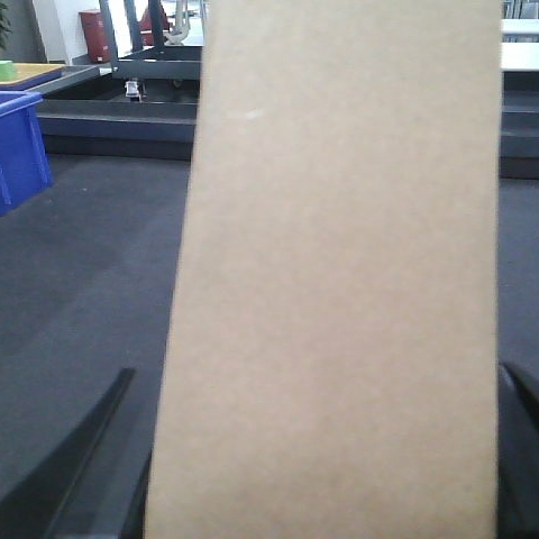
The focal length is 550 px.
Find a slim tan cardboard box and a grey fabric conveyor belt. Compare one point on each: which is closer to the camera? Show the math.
Slim tan cardboard box: at (332, 257), depth ~ 8.4 cm
Grey fabric conveyor belt: at (51, 325), depth ~ 67.6 cm
Depths: 8.4 < 67.6
Closer: slim tan cardboard box
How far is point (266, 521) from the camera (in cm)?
8.0
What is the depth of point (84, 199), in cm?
100.2
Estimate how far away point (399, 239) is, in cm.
8.4
